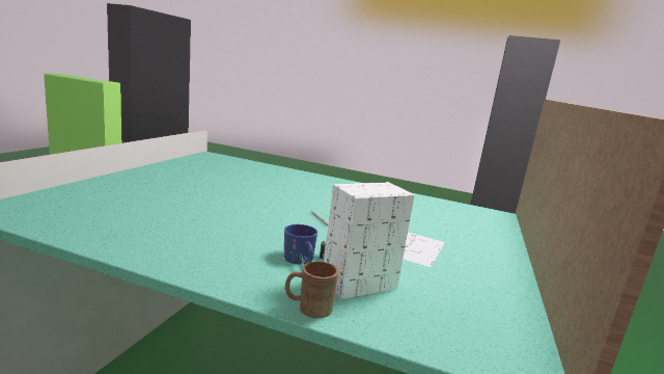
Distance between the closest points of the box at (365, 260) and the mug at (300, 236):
0.036 m
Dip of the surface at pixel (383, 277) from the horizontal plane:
90 deg
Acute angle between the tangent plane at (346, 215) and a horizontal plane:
90 deg
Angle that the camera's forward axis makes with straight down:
74 deg
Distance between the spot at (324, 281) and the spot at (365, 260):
0.138 m
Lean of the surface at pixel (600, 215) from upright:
0 deg
